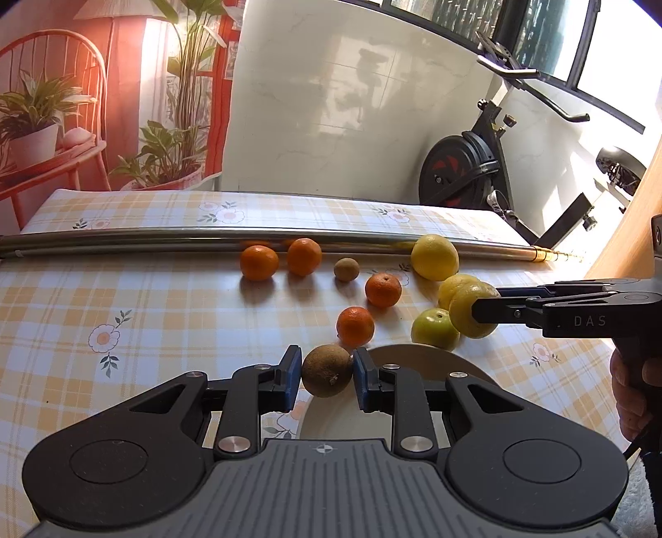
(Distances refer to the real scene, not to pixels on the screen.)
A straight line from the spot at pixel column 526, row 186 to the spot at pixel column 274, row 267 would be 136.0 centimetres long.
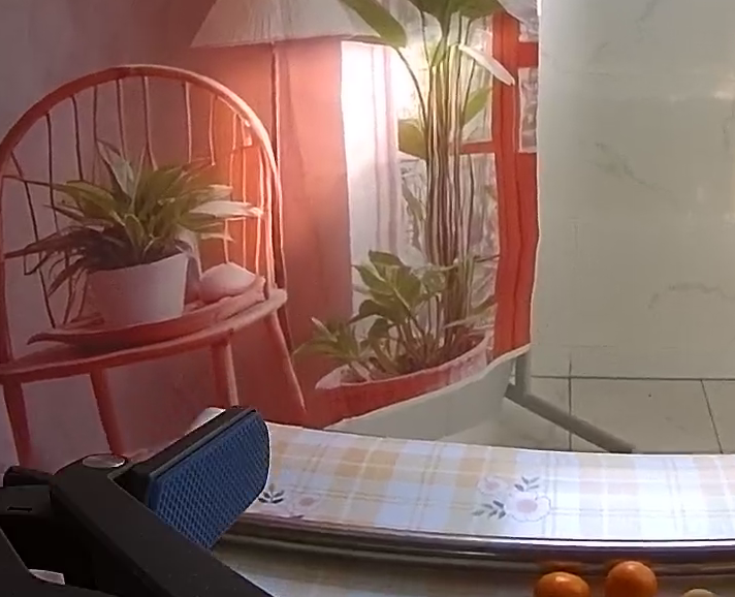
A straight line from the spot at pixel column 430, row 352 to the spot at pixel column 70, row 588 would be 124.7 centimetres long.
